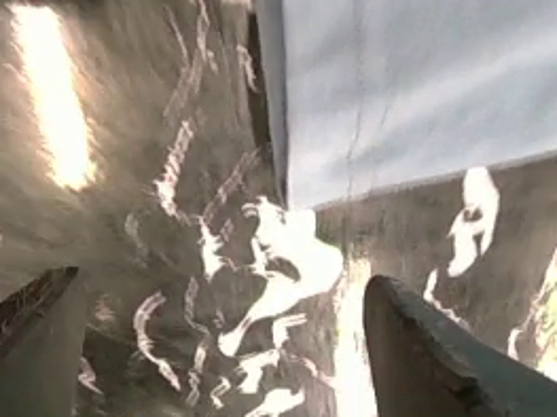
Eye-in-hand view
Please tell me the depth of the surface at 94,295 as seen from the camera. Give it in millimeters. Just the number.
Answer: 234
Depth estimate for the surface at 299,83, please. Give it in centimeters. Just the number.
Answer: 20.5
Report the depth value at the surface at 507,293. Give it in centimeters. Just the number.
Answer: 26.4
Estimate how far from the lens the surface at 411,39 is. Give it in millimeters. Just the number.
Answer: 203
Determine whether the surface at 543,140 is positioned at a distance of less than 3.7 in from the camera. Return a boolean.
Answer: false
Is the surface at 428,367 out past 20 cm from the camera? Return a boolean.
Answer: false
